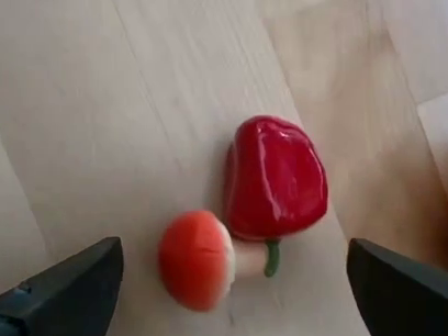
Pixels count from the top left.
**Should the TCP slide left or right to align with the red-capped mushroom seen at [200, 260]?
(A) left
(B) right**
A

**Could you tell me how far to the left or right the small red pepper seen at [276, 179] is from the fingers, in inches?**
Right by 0.4 inches.

